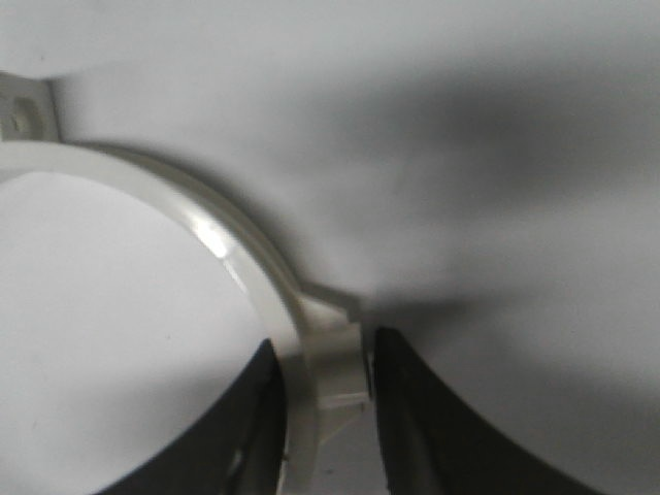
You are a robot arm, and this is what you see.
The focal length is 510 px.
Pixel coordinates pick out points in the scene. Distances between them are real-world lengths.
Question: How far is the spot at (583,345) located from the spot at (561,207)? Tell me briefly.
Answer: Roughly 0.031 metres.

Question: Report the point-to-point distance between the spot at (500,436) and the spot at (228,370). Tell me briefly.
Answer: Roughly 0.071 metres.

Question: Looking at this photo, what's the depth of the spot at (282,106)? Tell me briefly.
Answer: Looks like 0.114 metres.

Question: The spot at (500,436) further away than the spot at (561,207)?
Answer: no

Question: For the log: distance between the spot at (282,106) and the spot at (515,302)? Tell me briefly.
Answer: About 0.068 metres apart.

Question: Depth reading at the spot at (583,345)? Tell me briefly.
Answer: The depth is 0.114 metres.

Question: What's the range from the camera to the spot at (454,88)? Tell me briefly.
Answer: The depth is 0.110 metres.

